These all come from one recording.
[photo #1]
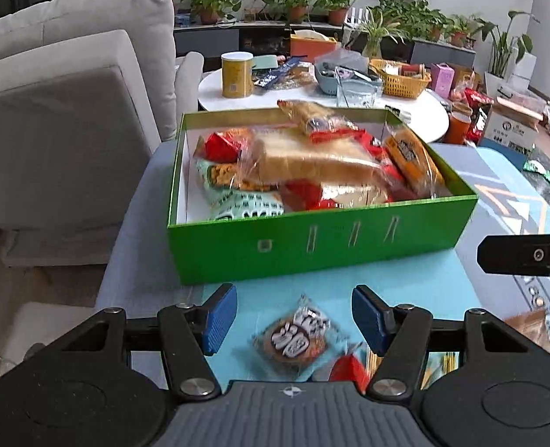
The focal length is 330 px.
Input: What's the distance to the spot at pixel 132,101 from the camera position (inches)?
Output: 15.0
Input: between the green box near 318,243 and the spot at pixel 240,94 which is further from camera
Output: spot at pixel 240,94
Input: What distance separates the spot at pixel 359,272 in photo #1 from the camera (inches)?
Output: 11.2
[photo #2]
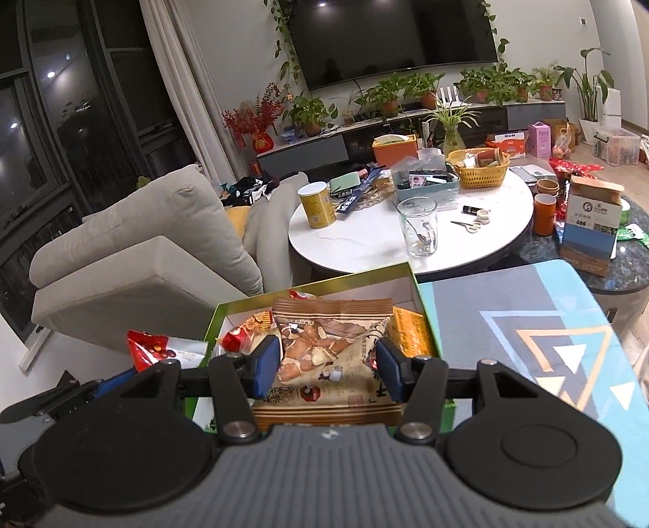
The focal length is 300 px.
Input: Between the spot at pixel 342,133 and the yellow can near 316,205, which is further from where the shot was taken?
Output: spot at pixel 342,133
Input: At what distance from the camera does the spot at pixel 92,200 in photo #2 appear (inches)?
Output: 45.1
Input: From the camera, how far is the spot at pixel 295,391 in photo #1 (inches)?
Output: 2.4
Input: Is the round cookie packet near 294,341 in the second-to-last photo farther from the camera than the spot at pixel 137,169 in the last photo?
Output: Nope
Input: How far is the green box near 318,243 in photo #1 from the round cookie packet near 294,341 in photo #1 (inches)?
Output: 3.4
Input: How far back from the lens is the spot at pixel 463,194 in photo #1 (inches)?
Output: 11.2
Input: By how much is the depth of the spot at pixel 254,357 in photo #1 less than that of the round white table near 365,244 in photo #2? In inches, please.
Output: 20.2
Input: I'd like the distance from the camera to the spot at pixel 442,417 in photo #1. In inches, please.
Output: 1.8
